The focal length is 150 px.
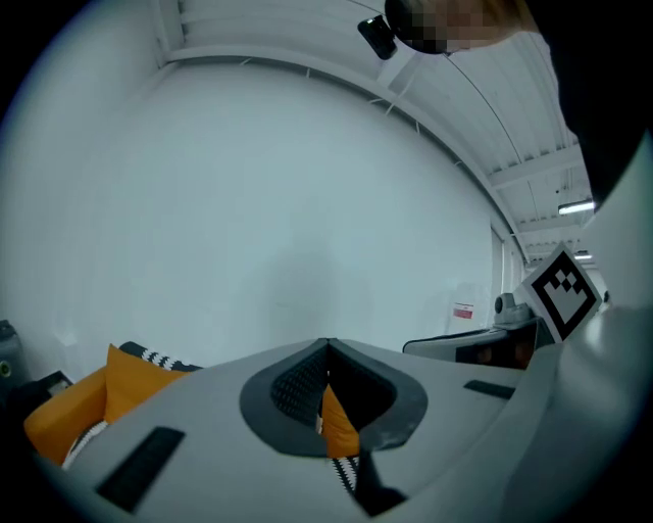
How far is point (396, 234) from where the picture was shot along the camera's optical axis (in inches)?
35.51

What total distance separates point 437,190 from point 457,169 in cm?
76.4

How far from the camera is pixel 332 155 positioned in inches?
31.74

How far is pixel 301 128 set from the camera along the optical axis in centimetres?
75.9

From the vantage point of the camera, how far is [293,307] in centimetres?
68.6

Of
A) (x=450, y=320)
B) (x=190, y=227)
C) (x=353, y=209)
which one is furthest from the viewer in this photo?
(x=450, y=320)

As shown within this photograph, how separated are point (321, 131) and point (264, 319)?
3.673ft

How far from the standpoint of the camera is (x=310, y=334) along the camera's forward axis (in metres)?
0.700

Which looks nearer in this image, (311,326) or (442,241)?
(311,326)

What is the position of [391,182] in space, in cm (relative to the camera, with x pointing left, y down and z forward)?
(-43.7, -54.0, 93.0)

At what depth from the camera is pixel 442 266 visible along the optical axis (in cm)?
103.5

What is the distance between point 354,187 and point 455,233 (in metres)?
1.059

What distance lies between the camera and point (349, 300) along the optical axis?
30.43 inches

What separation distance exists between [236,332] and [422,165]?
5.729 ft

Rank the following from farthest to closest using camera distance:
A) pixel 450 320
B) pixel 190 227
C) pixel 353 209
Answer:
pixel 450 320, pixel 353 209, pixel 190 227

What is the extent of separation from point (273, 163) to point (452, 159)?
1946 mm

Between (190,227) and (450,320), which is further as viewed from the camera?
(450,320)

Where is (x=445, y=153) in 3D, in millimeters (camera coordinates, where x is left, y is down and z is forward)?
(-1329, -1216, 1260)

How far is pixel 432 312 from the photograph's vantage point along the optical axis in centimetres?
96.8

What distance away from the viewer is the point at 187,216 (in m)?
0.557

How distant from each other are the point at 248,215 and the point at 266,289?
0.353 meters

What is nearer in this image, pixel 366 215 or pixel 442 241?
pixel 366 215

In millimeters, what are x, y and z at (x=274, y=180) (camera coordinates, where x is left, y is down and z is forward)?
(258, -410, 698)
